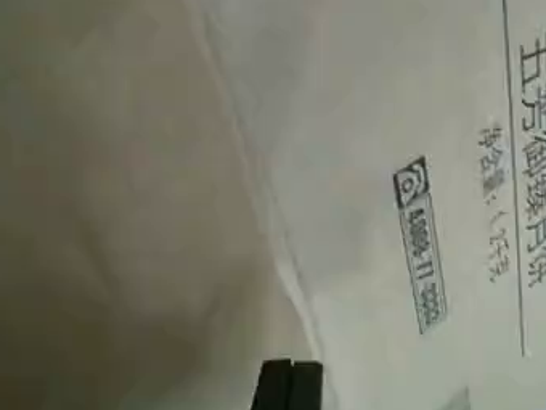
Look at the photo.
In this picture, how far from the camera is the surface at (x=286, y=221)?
It's 18.1 cm away.
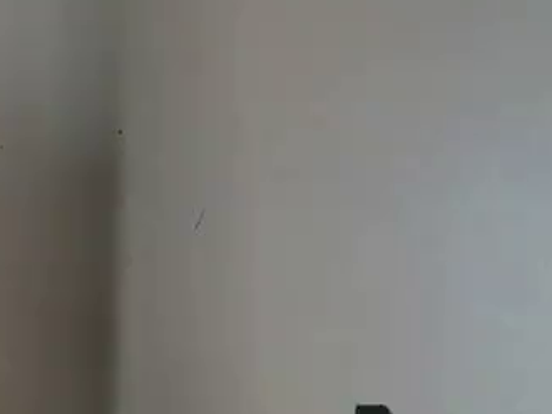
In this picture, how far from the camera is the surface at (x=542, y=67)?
It's 53.6 cm away.
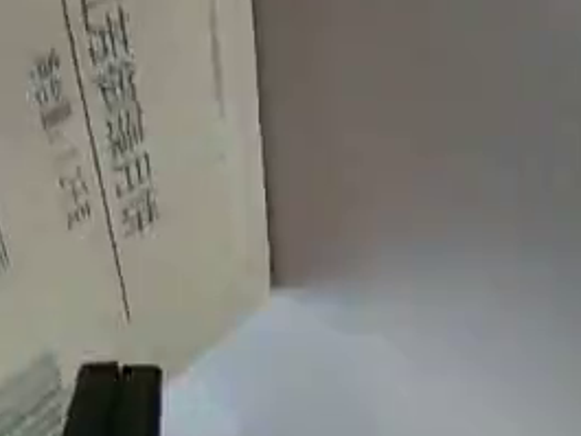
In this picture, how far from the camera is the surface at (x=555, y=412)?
It's 35.7 cm away.
